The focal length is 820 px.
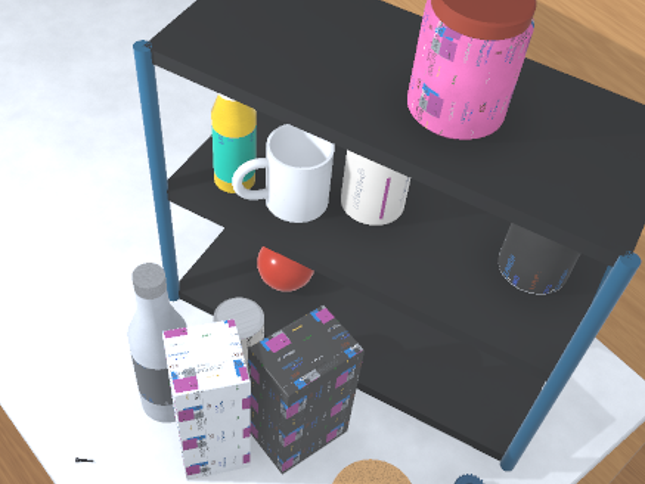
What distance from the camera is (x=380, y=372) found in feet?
3.137

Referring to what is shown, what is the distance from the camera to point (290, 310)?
1.005m

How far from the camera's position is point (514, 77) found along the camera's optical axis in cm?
66.0

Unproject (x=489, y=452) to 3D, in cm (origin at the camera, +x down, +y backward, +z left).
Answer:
(23.9, -90.7, -19.0)

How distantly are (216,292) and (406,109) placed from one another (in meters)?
0.402

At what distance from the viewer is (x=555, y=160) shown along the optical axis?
691 mm

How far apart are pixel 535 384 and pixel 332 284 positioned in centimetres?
27.9

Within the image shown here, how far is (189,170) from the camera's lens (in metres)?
0.899

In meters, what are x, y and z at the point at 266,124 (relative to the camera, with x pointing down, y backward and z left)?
(-0.134, -0.955, 0.064)

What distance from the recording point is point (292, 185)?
82.0cm

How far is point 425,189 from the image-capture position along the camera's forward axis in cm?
90.8

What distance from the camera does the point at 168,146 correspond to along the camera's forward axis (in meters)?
1.196

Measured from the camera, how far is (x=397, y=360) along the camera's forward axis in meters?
0.969

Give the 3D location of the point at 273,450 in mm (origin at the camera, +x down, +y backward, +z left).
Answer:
(225, -864, 52)
